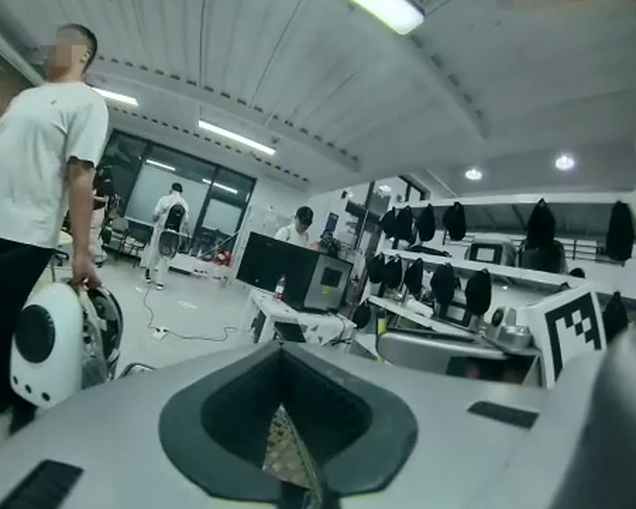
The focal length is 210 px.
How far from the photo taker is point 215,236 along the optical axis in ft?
14.016

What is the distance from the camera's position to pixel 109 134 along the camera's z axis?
2.833m

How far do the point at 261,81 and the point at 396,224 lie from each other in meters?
2.106

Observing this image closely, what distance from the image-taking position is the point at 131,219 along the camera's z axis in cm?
338.1

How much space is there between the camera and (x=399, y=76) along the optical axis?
5.026ft

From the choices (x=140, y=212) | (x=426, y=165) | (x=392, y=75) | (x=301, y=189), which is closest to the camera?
(x=392, y=75)

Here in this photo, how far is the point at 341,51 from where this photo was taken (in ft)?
4.580

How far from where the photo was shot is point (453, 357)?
0.484 ft

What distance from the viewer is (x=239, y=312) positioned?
3008mm

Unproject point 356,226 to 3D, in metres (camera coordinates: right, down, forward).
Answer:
(1.061, -0.771, 5.912)

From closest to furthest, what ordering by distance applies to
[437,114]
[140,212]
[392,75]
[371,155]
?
[392,75] < [437,114] < [371,155] < [140,212]

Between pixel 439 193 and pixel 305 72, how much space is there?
278.28 inches

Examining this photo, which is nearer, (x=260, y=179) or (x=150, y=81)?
(x=150, y=81)

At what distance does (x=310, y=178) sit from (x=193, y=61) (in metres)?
3.331

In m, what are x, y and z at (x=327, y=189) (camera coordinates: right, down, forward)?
(0.233, -1.372, 4.430)

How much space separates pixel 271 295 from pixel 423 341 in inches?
67.09

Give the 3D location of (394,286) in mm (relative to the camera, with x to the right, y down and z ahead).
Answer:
(601, 256, 1678)

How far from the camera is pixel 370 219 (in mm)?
6302

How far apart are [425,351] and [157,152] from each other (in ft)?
17.474

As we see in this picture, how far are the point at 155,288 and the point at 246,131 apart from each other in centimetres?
295.6

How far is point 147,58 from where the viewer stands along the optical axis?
4.660ft

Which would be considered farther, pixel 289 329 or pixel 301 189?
pixel 301 189

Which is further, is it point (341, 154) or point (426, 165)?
point (341, 154)
